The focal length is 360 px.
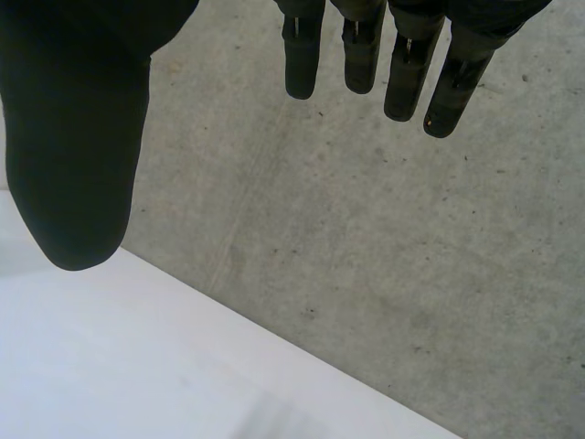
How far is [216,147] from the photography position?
731 mm

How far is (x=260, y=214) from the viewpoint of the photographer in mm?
712

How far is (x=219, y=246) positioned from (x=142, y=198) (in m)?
0.211

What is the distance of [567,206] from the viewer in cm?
56.8

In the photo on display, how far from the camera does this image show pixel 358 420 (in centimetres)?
58.3

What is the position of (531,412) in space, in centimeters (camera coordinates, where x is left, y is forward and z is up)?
(-40.6, 59.7, -32.9)

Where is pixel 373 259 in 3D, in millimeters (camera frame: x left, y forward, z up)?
(-153, 656, -78)

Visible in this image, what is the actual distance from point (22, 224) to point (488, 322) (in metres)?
0.908

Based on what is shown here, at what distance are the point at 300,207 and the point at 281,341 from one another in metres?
0.263

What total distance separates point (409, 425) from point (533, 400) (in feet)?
0.682

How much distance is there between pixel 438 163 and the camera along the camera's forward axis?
2.027 ft

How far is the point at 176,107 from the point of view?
2.465ft

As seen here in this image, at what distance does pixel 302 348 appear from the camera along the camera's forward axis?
27.51 inches

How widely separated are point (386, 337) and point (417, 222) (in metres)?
0.218

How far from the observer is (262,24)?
0.691 meters

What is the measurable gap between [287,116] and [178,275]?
15.79 inches

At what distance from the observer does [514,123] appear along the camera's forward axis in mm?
583

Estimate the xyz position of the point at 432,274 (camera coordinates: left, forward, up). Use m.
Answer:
(-0.251, 0.629, -0.102)
